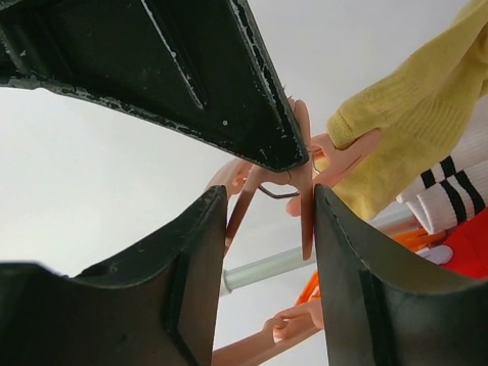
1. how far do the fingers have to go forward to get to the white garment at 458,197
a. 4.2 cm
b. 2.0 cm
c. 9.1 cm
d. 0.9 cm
c
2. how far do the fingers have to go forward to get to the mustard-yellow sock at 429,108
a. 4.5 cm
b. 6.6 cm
b
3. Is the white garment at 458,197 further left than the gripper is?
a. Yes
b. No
b
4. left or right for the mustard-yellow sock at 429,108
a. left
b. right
b
